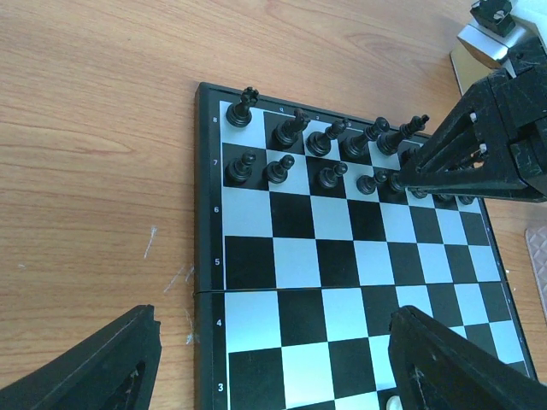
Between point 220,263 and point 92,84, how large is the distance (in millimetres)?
142

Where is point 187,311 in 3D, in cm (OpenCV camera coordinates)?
(-4.8, 6.1, 19.1)

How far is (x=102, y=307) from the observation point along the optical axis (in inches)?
6.86

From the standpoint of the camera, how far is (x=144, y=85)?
22.8 cm

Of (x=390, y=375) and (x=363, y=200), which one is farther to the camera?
(x=363, y=200)

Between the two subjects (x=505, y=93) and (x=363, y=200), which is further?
(x=363, y=200)

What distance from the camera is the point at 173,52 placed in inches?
9.74

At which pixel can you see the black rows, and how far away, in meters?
(325, 141), 0.242 meters

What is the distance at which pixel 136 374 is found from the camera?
89mm

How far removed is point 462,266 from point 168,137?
25.5 cm

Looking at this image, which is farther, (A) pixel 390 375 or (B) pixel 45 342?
(A) pixel 390 375

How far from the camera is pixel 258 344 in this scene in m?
0.186

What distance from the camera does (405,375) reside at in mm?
90

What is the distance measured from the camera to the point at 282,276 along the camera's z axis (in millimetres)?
206

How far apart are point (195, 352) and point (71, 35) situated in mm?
216

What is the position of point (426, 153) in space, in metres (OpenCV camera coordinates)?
(0.109, -0.037, 0.233)

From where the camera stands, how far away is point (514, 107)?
0.176m

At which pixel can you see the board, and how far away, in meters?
(342, 265), 0.227 meters

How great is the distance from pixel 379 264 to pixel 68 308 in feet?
0.642
